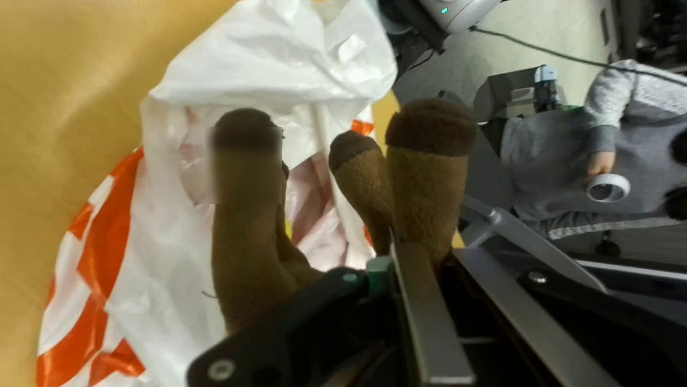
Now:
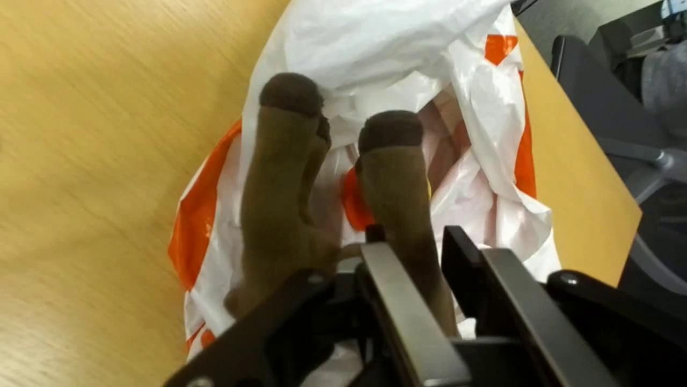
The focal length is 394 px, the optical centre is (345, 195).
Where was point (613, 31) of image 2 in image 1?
[498, 82]
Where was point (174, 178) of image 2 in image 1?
[45, 209]
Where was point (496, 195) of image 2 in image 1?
[347, 244]
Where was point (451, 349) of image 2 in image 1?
on the gripper
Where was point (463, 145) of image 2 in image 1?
[329, 199]
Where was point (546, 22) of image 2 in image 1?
[447, 63]
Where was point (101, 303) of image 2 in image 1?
out of view
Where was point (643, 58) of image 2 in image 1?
[506, 120]
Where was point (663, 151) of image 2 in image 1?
[494, 210]
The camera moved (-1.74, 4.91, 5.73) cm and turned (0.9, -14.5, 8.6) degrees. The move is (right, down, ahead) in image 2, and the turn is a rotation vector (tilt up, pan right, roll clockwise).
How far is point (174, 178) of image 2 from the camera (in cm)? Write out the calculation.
Same point in image 1: (45, 209)
Lens distortion: small
With the camera's turn undone = (45, 209) rotated by (-0.9, 14.5, -8.6) degrees = (184, 245)
Parallax in y = 245 - 178 = 67 px
Pixels from centre = 245 - 195 = 50 px
Depth = (focal length × move down - pixels from centre × move ahead) / parallax = (394 × 4.91 - 50 × 5.73) / 67 = (1934.54 - 286.5) / 67 = 1648.04 / 67 = 24.6 cm
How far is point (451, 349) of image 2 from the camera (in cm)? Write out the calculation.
Same point in image 1: it moves with the camera, so can't triangulate
Depth ≈ 7.9 cm
